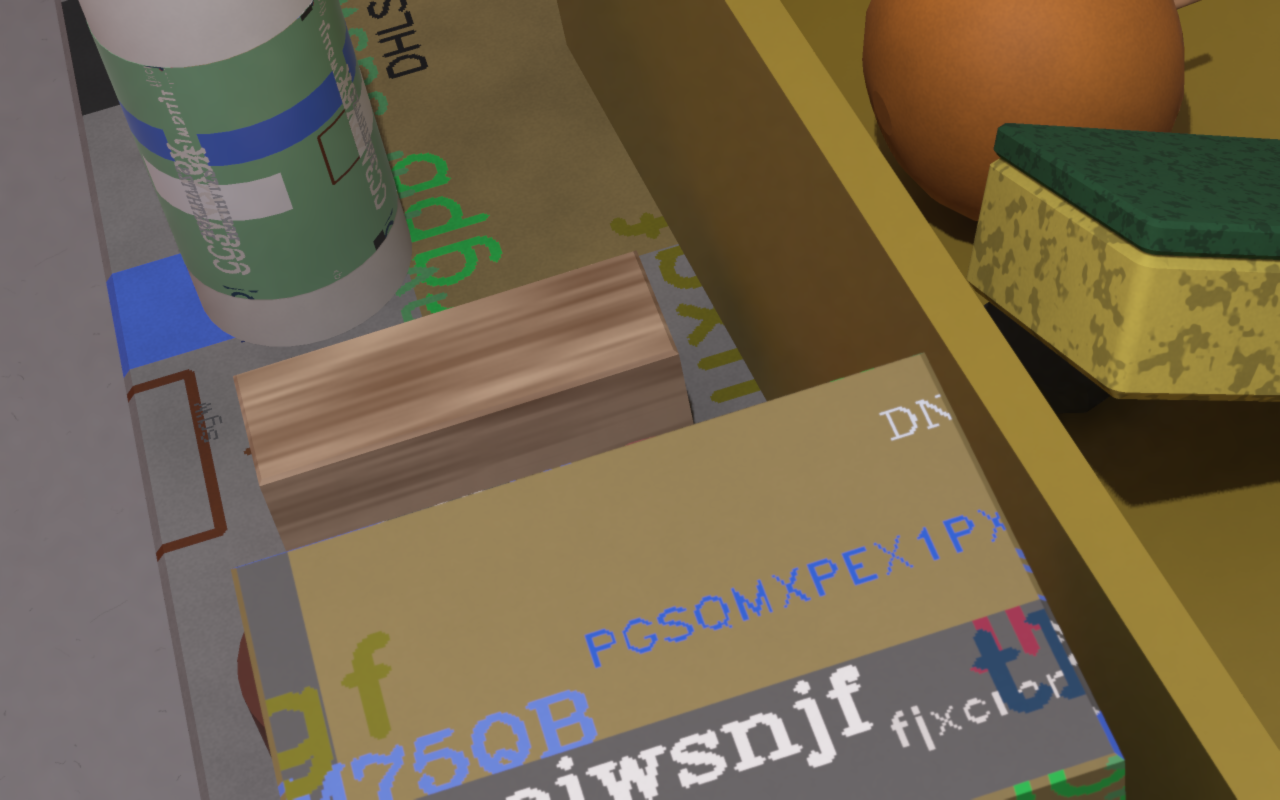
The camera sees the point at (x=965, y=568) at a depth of 30.1 centimeters.
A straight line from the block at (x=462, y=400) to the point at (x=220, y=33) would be 8.4 centimeters long.
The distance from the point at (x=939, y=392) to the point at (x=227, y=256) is 25.6 centimeters.
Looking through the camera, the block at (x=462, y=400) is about 50.5 centimeters away.
